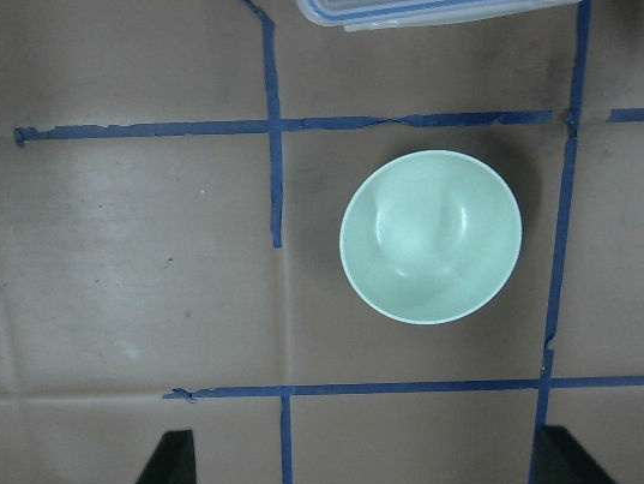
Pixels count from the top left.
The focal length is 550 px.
<question>From the camera's point of view, is the spot at pixel (480,243) or the spot at pixel (516,438) farther away?</question>
<answer>the spot at pixel (516,438)</answer>
<question>What's the depth of the spot at pixel (380,345) in this frame? [mm] A rough figure will do.</question>
<answer>498 mm</answer>
<question>Give the depth of the spot at pixel (399,53) relative to the camera. [mm] A rough figure will do.</question>
<answer>425 mm</answer>
<question>How far away does the spot at pixel (584,316) sit from the point where this was shot? [mm] A rough figure will do.</question>
<answer>489 mm</answer>
<question>What is the depth value of the spot at pixel (483,351)? [mm] A rough figure will do.</question>
<answer>499 mm</answer>
<question>How far does the spot at pixel (77,58) lie from the point of view of this shot? [mm] A rough figure will do.</question>
<answer>424 mm</answer>
